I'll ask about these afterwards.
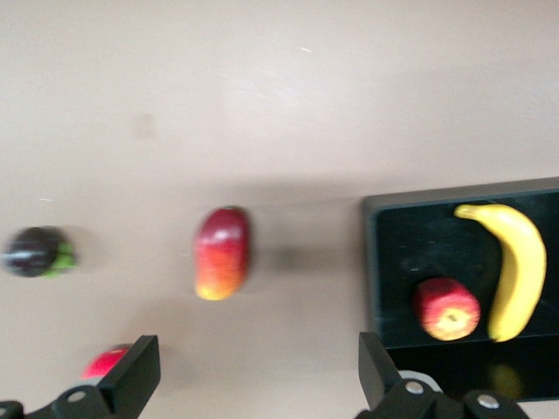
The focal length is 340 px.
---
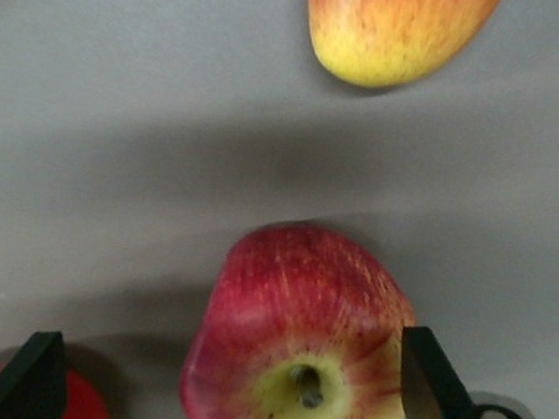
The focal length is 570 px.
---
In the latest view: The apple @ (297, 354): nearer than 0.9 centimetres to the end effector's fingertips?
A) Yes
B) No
B) No
